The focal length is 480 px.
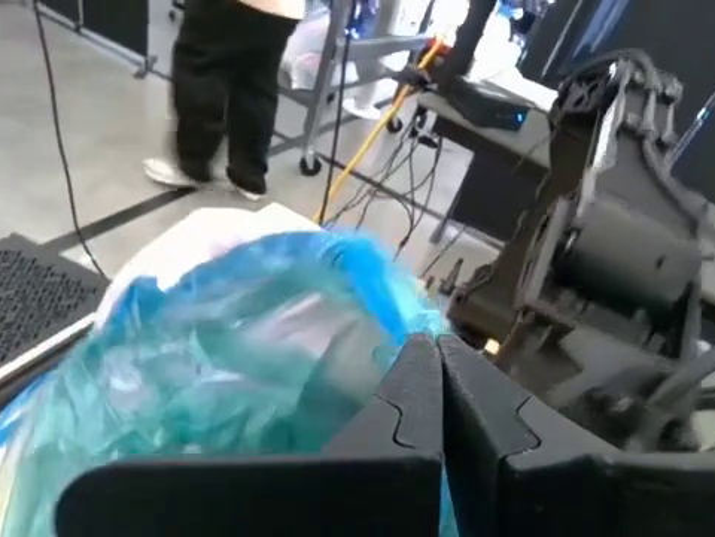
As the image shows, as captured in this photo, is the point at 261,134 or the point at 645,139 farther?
the point at 261,134

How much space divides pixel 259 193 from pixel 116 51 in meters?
1.79

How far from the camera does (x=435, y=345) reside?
0.315ft

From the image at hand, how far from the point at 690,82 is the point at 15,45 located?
142.29 inches

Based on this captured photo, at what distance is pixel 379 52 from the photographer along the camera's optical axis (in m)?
2.82

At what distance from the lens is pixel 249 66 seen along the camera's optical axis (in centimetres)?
197.4

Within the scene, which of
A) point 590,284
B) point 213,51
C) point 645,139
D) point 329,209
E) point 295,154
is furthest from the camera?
point 295,154

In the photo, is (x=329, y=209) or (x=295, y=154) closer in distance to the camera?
(x=329, y=209)

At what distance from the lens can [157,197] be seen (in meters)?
2.22

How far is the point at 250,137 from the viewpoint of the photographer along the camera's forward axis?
86.01 inches

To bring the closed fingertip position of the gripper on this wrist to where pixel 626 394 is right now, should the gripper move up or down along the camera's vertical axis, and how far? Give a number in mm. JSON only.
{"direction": "down", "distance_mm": 31}

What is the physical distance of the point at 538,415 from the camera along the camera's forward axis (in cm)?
6.6

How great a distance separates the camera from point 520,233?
1.689 ft

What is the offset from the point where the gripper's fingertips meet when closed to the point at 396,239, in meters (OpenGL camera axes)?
(0.189, 0.169, -2.380)

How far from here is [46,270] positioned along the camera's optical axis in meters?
0.90

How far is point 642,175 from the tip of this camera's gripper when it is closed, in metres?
0.24

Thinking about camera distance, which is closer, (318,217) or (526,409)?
(526,409)

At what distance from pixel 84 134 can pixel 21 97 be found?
0.42 m

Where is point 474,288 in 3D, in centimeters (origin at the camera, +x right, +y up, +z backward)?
(14.2, -2.4, -57.3)

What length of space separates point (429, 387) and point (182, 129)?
2.26 metres

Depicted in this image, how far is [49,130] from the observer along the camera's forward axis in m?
2.40

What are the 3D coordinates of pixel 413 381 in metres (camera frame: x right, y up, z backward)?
(0.009, -0.018, -0.078)

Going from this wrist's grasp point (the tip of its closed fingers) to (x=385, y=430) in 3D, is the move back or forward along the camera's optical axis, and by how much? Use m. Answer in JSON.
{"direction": "back", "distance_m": 0.045}

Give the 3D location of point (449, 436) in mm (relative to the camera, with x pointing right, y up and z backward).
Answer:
(16, -29, -83)

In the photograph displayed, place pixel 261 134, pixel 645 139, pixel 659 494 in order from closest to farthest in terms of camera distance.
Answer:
pixel 659 494 → pixel 645 139 → pixel 261 134

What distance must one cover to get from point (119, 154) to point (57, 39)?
146.8 cm

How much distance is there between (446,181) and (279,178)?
98.2cm
